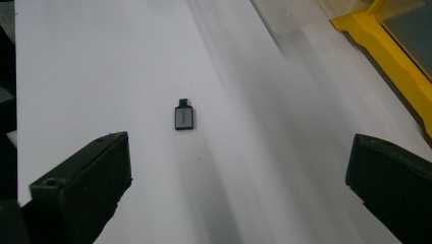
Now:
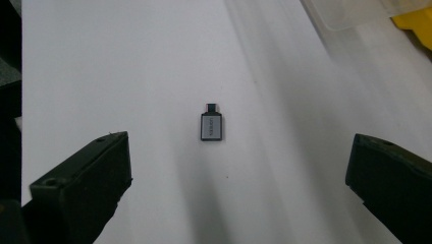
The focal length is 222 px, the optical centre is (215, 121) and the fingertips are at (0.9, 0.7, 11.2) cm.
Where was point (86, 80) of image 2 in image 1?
[74, 86]
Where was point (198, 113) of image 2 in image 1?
[172, 107]
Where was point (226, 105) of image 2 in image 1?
[196, 99]
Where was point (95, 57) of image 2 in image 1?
[81, 65]
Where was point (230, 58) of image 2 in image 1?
[199, 60]
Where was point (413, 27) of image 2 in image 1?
[347, 29]
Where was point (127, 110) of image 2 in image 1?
[112, 110]
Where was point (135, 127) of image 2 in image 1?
[119, 124]
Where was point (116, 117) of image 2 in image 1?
[102, 116]
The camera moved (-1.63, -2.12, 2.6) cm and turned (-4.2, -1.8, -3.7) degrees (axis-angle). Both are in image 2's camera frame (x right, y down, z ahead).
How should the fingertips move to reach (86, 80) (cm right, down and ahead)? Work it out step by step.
Match in image 1: (74, 86)
Lens distortion: small
Without the rotation = (74, 86) rotated by (4.2, 1.8, 3.7) degrees = (85, 61)
Disparity in y = 61 − 80 = -19 px
Pixels from centre = 61 − 121 = -60 px
Depth = (focal length × move down − pixels from centre × move ahead) / disparity = (222 × (-2.12) − (-60) × 2.6) / (-19) = (-470.64 − (-156)) / (-19) = -314.64 / (-19) = 16.6 cm
Right of the camera ≈ -9.8 cm
Down from the camera ≈ -3.1 cm
Offset = (right, down, depth) − fingertips = (-9.8, -3.1, 16.6) − (0.9, 0.7, 11.2) = (-10.7, -3.8, 5.4) cm
If I closed now, would that point be between the fingertips? no
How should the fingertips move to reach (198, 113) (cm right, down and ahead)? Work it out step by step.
Match in image 1: (172, 107)
Lens distortion: small
Without the rotation = (172, 107) rotated by (4.2, 1.8, 3.7) degrees = (180, 88)
Disparity in y = 88 − 113 = -25 px
Pixels from centre = 88 − 121 = -33 px
Depth = (focal length × move down − pixels from centre × move ahead) / disparity = (222 × (-2.12) − (-33) × 2.6) / (-25) = (-470.64 − (-85.8)) / (-25) = -384.84 / (-25) = 15.4 cm
Right of the camera = (x − centre x) × depth / focal length = (198 − 215) × 15.4 / 222 = -1.2 cm
Down from the camera = (y − centre y) × depth / focal length = (113 − 121) × 15.4 / 222 = -0.6 cm
Offset = (right, down, depth) − fingertips = (-1.2, -0.6, 15.4) − (0.9, 0.7, 11.2) = (-2.1, -1.3, 4.2) cm
If I closed now, would that point be between the fingertips? no
